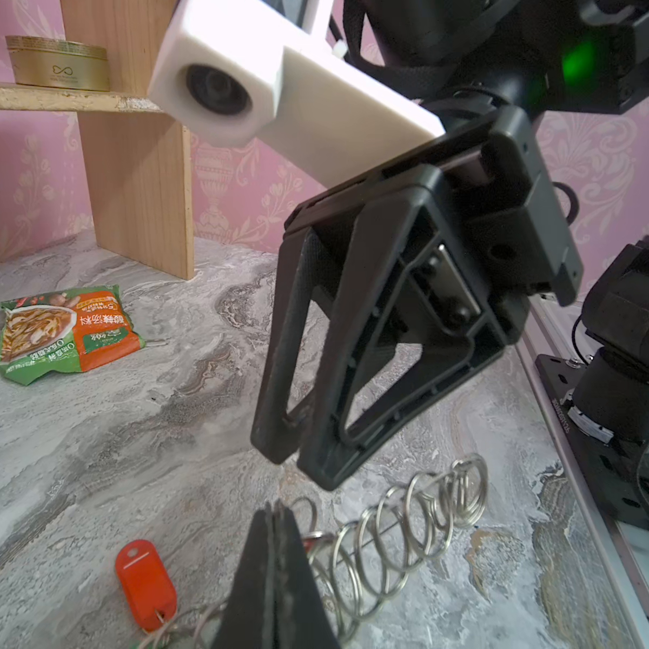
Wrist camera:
If this photo were printed as a transparency, would the red-tagged key at <144, 577> appear on the left or right when viewed face-down?
1: right 2: left
1
A horizontal line sweeps up the photo from the bottom edge. Which of the red-tagged key at <144, 577> or the green-orange packet at <68, 330> does it touch first?
1: the green-orange packet 2: the red-tagged key
2
